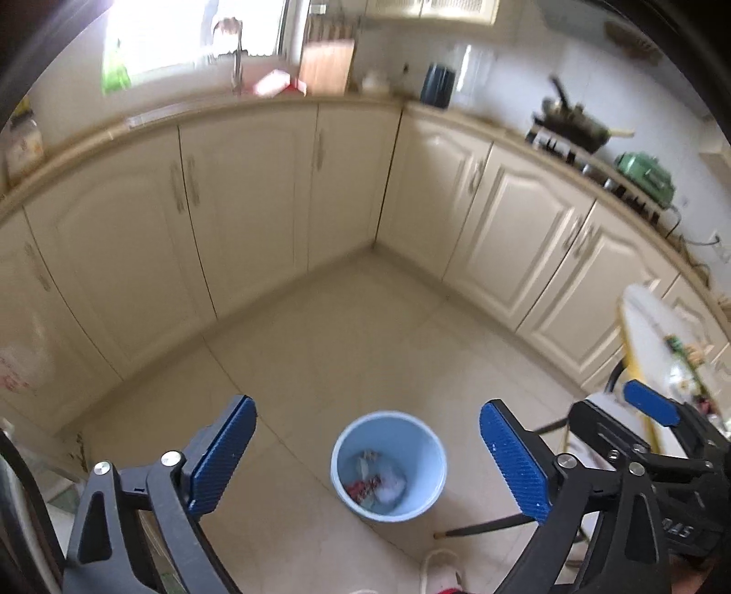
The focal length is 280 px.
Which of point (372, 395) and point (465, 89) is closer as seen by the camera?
point (372, 395)

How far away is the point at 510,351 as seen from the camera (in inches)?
42.34

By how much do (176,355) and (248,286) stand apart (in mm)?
370

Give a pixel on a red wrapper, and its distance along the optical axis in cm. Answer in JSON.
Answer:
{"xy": [363, 486], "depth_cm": 64.0}

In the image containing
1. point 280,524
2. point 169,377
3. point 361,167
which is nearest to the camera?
point 280,524

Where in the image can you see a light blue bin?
(413,432)

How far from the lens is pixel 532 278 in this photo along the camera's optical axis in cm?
93.5

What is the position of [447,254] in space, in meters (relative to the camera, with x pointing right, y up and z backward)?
(0.333, 0.271, -1.156)

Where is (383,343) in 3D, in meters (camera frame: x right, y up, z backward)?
(0.052, -0.089, -1.030)

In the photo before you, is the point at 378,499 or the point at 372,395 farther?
the point at 372,395

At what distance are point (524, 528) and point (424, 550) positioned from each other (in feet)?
1.126

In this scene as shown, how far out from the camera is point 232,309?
0.954m

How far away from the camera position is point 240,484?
622 mm

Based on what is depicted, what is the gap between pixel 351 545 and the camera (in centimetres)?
56.6

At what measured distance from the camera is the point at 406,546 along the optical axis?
1.909 ft

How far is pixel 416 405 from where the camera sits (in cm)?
88.1

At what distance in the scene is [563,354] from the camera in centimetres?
97.4

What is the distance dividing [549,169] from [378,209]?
2.539 ft

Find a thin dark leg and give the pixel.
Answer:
[484, 525]

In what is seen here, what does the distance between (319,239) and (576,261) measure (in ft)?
3.185
